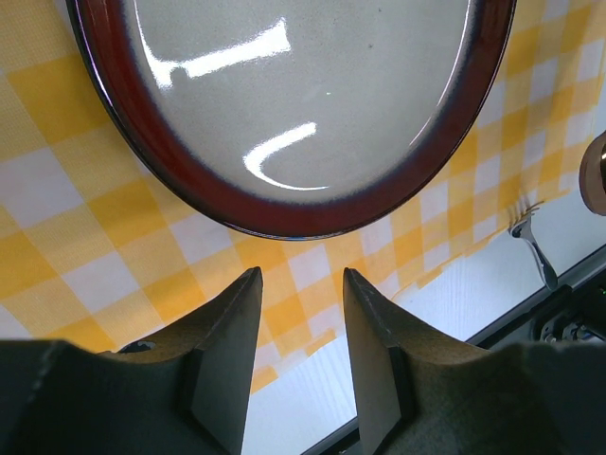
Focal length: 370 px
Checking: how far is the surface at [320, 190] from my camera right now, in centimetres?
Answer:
Its depth is about 19.8 cm.
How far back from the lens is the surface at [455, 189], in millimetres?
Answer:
Maybe 259 mm.
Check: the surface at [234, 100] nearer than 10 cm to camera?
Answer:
No.
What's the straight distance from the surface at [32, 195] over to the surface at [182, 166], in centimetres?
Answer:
Approximately 5.8 cm.
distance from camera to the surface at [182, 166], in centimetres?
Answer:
Somewhere near 15.4 cm.
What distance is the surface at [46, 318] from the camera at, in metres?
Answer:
Roughly 0.167 m.
